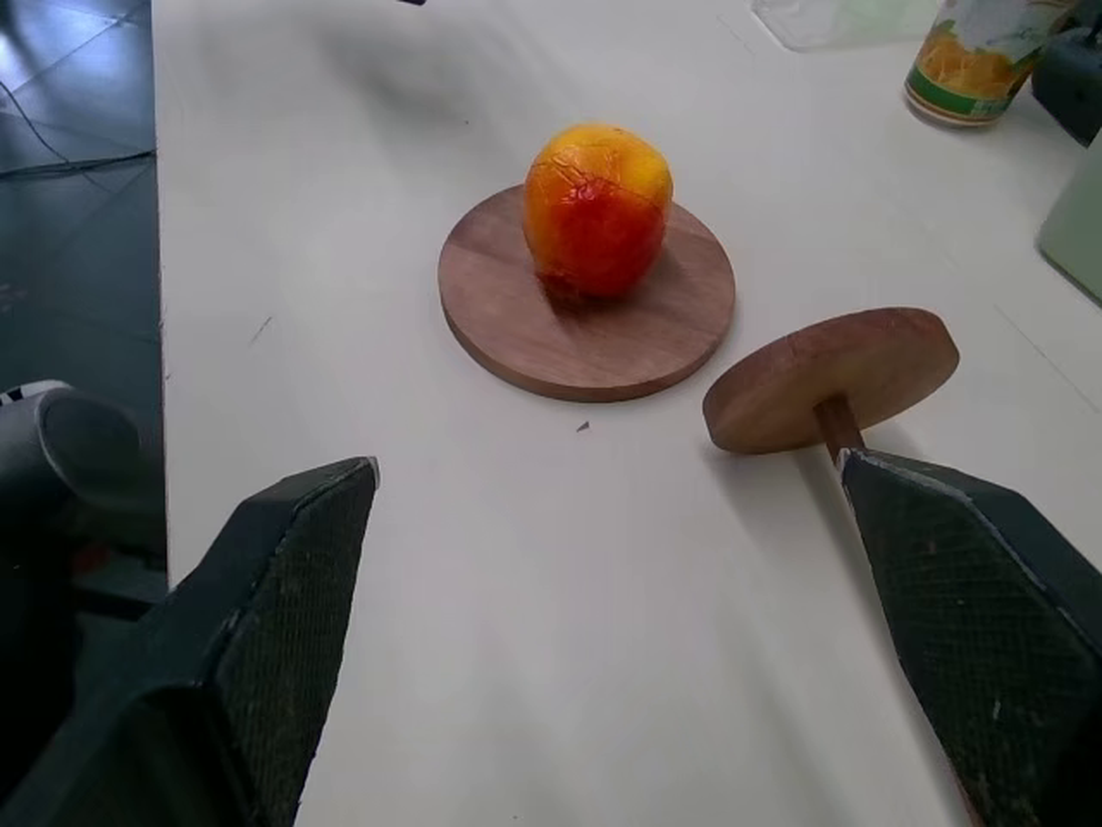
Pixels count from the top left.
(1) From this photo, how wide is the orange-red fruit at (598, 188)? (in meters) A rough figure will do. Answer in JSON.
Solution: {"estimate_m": 0.06}
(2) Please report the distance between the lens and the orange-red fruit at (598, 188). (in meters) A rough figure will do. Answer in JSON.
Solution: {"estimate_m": 0.27}
